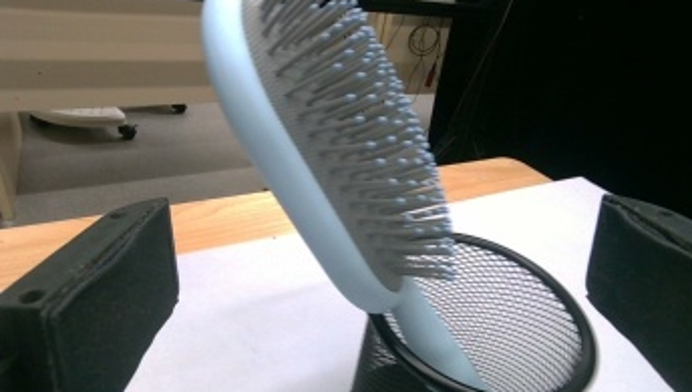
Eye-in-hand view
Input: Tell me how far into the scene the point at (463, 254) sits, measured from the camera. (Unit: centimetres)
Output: Roughly 20.5 cm from the viewpoint.
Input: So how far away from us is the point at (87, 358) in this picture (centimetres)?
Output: Estimated at 6.2 cm.
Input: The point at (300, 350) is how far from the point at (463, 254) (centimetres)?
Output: About 11.6 cm.
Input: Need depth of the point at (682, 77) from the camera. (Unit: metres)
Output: That's 1.048 m.
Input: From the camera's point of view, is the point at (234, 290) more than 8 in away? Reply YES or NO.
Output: YES.
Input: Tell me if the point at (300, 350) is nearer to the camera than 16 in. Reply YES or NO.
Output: YES.
